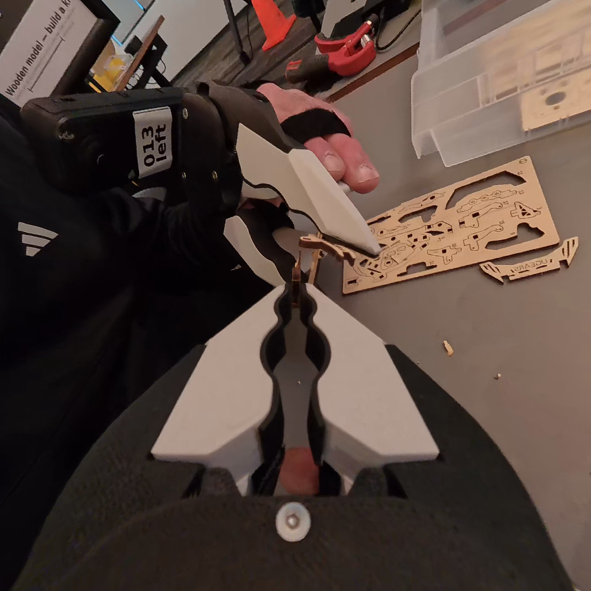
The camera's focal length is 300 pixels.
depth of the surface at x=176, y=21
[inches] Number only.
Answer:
156.7
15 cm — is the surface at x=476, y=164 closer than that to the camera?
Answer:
no
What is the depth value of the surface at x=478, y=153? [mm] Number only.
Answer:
281
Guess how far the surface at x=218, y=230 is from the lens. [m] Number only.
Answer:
0.217
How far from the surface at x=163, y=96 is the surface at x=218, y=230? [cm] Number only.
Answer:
8.6
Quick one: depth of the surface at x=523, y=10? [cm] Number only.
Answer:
33.2
